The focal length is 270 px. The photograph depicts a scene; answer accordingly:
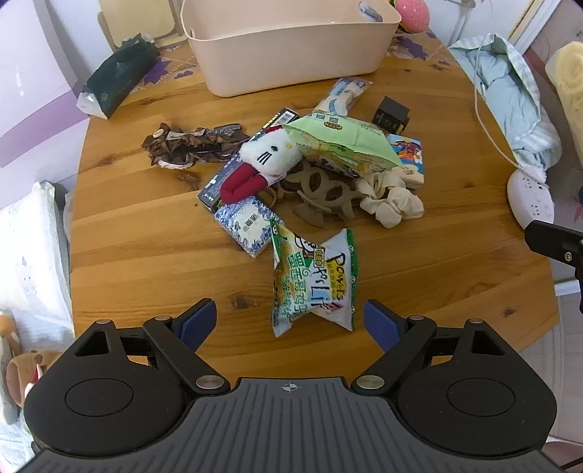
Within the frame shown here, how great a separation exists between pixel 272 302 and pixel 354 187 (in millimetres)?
137

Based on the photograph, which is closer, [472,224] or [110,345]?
[110,345]

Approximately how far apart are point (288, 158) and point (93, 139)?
29.6 centimetres

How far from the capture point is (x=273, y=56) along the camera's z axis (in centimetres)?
24.7

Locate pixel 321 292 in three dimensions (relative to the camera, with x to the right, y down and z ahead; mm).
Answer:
(24, 43, 239)

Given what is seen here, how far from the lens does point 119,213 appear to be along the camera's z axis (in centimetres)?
27.0

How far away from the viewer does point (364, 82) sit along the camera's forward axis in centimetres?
30.9

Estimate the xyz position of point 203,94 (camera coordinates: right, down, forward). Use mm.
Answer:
(-121, -201, 312)

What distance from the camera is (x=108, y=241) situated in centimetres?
26.2

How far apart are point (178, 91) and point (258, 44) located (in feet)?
0.505

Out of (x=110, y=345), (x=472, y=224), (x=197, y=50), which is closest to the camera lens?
(x=110, y=345)

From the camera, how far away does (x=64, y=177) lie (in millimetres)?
506

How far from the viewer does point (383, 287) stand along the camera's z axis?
0.865 feet

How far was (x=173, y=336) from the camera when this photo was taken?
8.1cm

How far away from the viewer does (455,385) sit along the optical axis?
55 mm

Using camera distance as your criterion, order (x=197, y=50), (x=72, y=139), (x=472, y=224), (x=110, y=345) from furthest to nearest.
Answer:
(x=72, y=139), (x=472, y=224), (x=197, y=50), (x=110, y=345)

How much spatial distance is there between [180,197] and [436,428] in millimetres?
295

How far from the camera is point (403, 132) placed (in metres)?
0.312

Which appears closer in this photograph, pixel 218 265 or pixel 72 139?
pixel 218 265

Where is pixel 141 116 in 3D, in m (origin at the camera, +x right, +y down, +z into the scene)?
(-0.207, -0.174, 0.301)

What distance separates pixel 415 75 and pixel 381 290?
1.129 feet

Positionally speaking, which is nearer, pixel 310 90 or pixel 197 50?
pixel 197 50

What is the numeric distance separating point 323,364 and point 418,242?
6.43 inches
